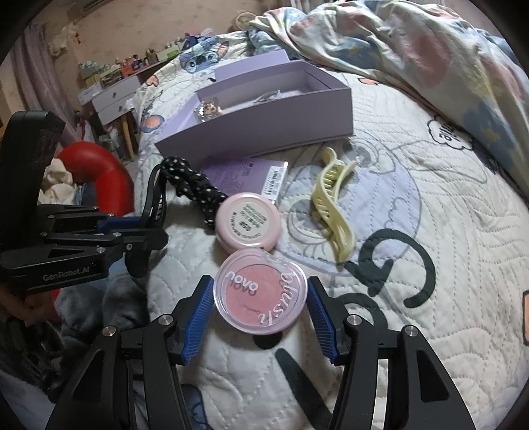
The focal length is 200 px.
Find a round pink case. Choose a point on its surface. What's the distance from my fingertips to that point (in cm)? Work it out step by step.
Where the fingertips would meet: at (262, 282), depth ≈ 12.9 cm
Round pink case: at (248, 220), depth ≈ 14.6 cm
Forward = object depth - fingertip depth = 14.6 - 12.9 = 1.7 cm
Right of the fingertips ≈ -1.0 cm
Down from the fingertips ≈ -4.0 cm
Total distance = √(forward² + right² + down²) = √(1.7² + (-1.0)² + (-4.0)²) = 4.5 cm
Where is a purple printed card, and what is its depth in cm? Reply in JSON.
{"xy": [245, 175], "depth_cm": 18.9}
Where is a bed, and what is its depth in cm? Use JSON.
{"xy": [413, 212], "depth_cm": 14.6}
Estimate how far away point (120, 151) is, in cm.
131.2
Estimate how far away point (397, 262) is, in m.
0.124
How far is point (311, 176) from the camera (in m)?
0.188
